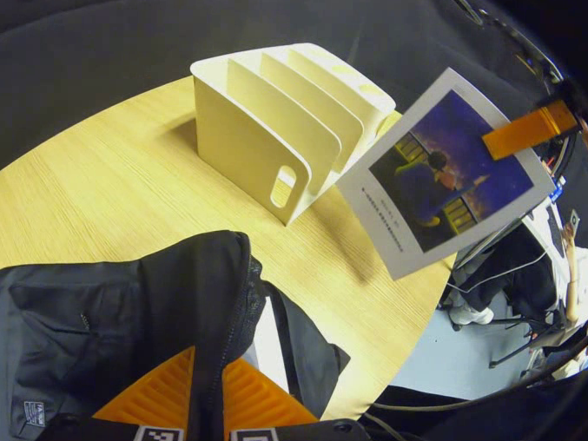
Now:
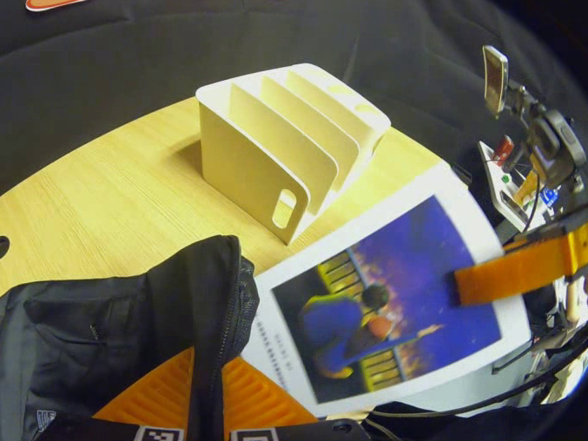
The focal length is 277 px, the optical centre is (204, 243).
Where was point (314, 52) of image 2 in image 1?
[316, 34]
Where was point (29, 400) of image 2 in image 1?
[16, 391]
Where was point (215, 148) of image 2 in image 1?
[212, 125]
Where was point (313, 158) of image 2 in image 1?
[316, 136]
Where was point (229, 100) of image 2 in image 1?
[227, 75]
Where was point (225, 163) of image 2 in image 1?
[222, 141]
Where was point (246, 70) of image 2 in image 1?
[244, 47]
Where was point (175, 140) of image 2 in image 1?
[170, 117]
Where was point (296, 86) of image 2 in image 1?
[298, 64]
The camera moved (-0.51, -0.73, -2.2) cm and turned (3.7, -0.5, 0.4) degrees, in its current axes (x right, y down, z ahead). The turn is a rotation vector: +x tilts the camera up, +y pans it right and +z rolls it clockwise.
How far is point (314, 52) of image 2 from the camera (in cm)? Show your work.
Same point in image 1: (316, 34)
Lens distortion: too large to triangulate
Estimated depth ≈ 54.9 cm
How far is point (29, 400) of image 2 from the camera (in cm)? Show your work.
Same point in image 1: (16, 391)
Lens distortion: too large to triangulate
Estimated depth ≈ 23.7 cm
